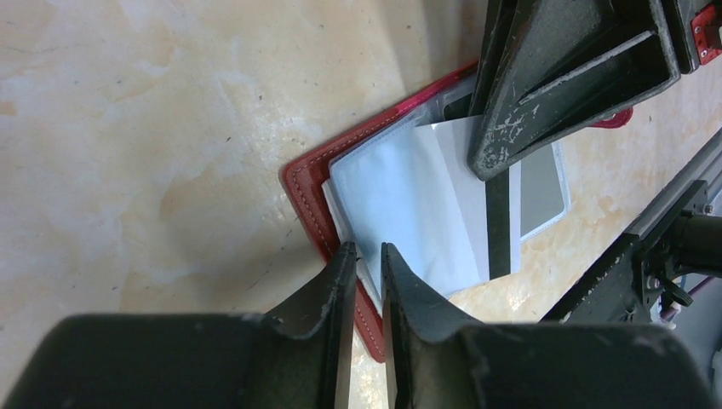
Q1. How far is point (518, 85) beyond point (173, 186) as seen from the camera, in centimetres? Say it as you would aloud.
A1. three centimetres

Q2. I'm checking: point (321, 100) further than 20 centimetres from the camera? Write 1 for yes and 0 for no.
A2. 0

Q3. Depth of point (577, 257) minus depth of point (203, 118), in centimetres? Say it as you would aloud.
A3. seventeen centimetres

Q4. What's the distance to point (167, 109) from the camera position, in centimetres? Say it as you would aloud.
A4. eleven centimetres

Q5. does point (126, 297) sit further than 7 centimetres away from the lens
Write 1 for yes and 0 for no.
A5. 1

Q6. Can you measure point (126, 297) to point (203, 118), in centimetres? Say it as you would aloud.
A6. six centimetres

Q7. If you measured straight from point (321, 100) to point (518, 85) with a ruler, what would you get, in centimetres? Say it as you would aloud.
A7. eight centimetres

